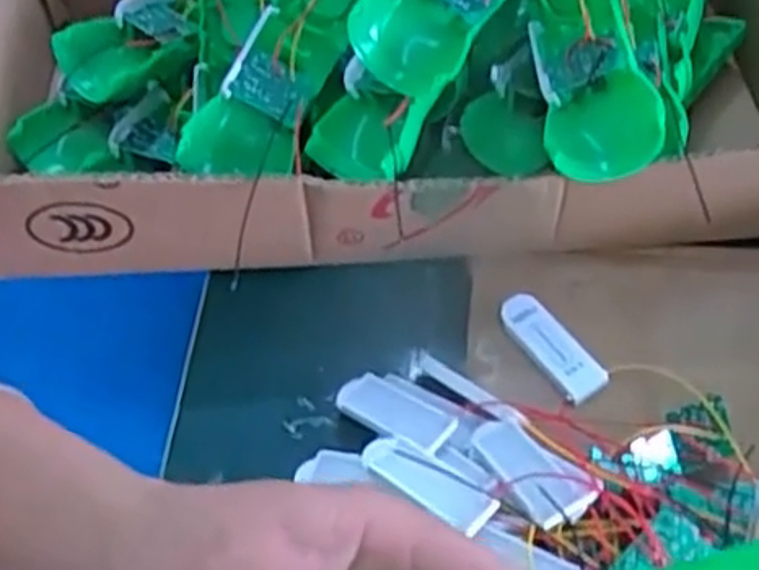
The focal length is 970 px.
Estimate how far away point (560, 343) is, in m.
0.438
